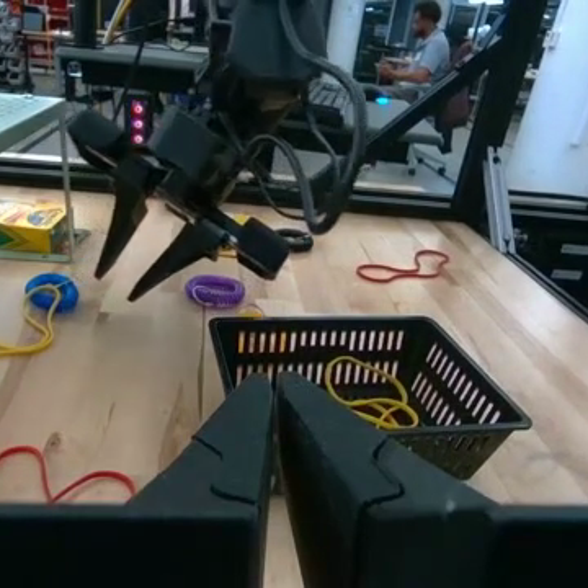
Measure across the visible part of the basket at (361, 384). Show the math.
Actual size ~ 17.9 cm
Opposite edges: (222, 317), (527, 428)
Size in pixels = sqrt((527 - 222)**2 + (428 - 317)**2) = 325 px
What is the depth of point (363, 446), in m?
0.072
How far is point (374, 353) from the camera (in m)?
0.366
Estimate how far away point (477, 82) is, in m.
0.695
